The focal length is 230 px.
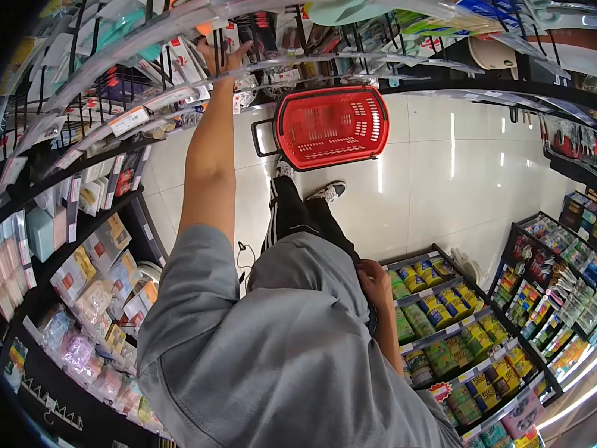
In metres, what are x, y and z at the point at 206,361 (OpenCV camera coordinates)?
(-0.065, 0.092, 0.126)

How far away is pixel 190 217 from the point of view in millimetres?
242

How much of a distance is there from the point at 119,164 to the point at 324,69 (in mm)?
989

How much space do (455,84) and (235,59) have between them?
2.068 feet

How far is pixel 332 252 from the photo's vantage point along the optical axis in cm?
51.1

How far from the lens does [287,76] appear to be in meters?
0.82

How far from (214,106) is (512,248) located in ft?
8.99

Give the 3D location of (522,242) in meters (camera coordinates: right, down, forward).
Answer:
(2.133, 0.183, 1.395)

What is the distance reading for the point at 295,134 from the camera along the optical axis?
1130mm

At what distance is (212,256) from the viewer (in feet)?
0.66

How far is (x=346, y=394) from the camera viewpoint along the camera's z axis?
15.2cm

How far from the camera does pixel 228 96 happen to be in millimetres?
353

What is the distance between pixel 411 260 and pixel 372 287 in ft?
3.93

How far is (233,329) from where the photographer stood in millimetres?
161

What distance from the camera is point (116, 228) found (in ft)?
3.00

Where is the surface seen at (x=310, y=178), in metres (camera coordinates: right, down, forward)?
(0.071, -0.265, 1.326)
